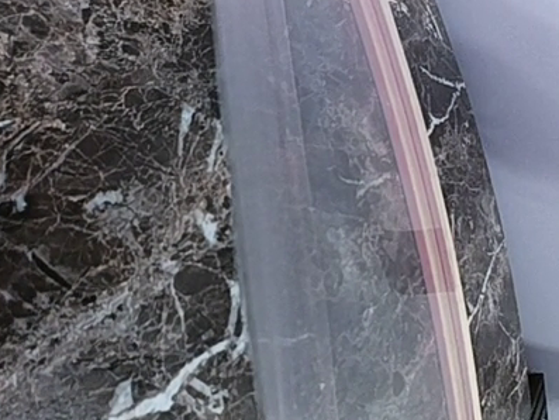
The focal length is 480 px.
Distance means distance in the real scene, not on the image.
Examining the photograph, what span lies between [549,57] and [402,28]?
228 mm

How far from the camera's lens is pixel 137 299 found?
162 mm

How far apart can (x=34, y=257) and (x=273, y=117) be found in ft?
0.440

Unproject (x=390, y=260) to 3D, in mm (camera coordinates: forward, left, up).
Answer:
(293, -69, -31)

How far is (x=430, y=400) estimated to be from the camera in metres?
0.310

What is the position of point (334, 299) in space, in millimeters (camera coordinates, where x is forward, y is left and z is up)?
(244, -28, -46)

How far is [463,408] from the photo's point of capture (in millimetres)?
333

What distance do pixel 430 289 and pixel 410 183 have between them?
2.99 inches

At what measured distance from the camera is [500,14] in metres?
0.493

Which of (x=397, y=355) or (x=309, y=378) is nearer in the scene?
(x=309, y=378)

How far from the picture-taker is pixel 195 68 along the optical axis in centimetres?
19.9

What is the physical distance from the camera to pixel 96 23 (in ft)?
0.539

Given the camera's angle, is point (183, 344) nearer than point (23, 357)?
No

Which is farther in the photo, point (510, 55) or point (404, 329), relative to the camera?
point (510, 55)

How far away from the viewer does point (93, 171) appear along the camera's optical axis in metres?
0.157

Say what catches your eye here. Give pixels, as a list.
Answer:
- clear pane (259, 207)

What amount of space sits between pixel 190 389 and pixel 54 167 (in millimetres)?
94

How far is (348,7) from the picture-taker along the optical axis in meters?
0.310
